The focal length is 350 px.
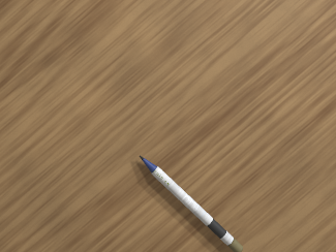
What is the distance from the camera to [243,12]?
0.291m

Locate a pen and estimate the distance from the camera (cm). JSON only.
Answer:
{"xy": [193, 207], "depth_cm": 28.7}

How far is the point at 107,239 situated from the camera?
11.56 inches

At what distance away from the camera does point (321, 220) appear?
11.84 inches

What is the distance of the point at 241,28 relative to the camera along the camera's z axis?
292 mm

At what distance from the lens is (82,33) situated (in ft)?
0.939

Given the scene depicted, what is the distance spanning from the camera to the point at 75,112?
28.8cm

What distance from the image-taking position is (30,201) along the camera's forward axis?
0.290 m

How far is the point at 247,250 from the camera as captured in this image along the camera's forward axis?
11.78 inches
